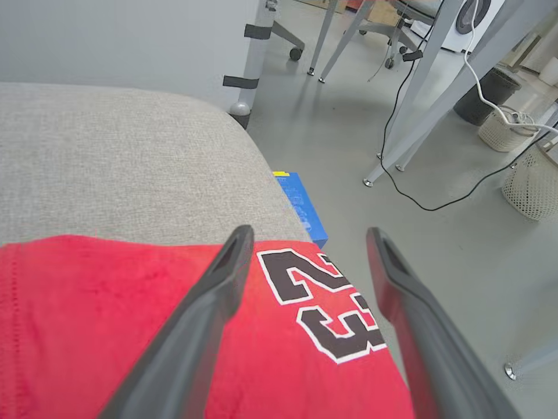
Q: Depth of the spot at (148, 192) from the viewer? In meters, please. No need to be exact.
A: I'd estimate 0.25 meters.
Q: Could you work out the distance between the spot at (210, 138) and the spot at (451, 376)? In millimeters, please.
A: That's roughly 334 millimeters.
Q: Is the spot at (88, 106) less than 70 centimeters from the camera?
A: yes
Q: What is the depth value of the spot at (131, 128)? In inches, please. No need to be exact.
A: Approximately 12 inches.
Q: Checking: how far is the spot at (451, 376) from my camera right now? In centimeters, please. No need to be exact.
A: Close to 6 centimeters.
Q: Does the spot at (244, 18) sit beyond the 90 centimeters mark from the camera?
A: no
